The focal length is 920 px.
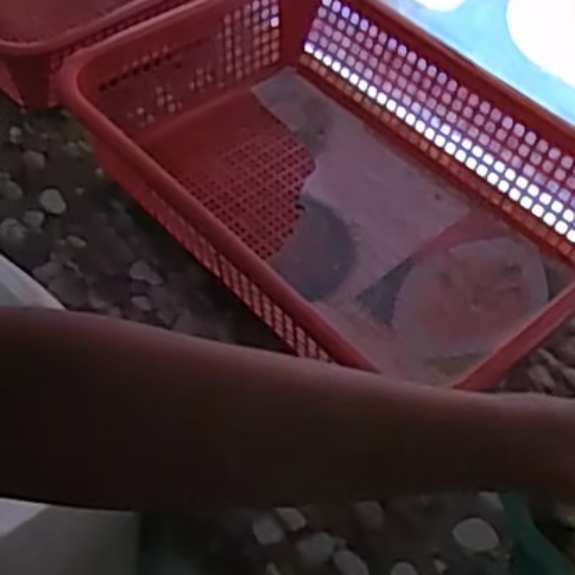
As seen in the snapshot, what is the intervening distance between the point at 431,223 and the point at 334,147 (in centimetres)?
9.8

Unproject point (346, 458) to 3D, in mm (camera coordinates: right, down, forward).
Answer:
(23, 68, 378)

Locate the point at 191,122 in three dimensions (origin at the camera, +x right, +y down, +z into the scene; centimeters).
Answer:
(-7.4, -12.8, 70.4)

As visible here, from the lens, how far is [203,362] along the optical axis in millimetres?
383

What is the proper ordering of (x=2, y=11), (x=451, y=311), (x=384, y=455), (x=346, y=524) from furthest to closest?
(x=2, y=11) → (x=451, y=311) → (x=346, y=524) → (x=384, y=455)

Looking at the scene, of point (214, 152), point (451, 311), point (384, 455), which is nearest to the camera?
point (384, 455)

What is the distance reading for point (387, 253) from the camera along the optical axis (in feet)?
2.134

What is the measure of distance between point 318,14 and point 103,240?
261 mm

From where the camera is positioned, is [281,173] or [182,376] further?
[281,173]

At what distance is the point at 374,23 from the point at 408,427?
0.422 m

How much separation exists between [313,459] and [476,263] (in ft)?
1.036

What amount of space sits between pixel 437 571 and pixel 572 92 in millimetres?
510

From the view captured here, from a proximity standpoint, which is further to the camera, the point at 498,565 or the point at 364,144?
the point at 364,144

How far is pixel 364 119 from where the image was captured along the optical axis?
2.390ft

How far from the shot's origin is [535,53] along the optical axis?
876 mm

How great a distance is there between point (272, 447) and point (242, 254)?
172mm

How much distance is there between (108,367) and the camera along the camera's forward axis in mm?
378

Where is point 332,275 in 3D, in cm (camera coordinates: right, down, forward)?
(3.0, -0.8, 62.8)

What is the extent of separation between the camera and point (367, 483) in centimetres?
37.9

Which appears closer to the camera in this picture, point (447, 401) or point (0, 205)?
point (447, 401)

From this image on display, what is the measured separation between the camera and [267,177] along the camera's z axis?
68.0 centimetres

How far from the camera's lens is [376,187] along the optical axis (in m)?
0.689

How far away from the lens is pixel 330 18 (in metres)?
0.727
